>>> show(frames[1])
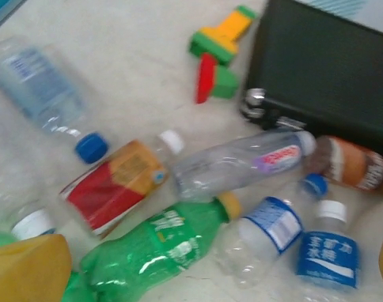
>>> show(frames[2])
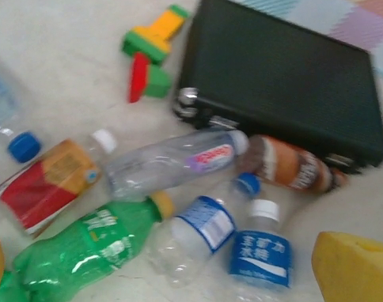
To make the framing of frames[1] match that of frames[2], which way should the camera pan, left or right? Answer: right
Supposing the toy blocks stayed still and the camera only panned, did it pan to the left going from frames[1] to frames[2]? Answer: no
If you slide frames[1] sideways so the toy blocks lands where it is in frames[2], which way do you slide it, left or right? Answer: left
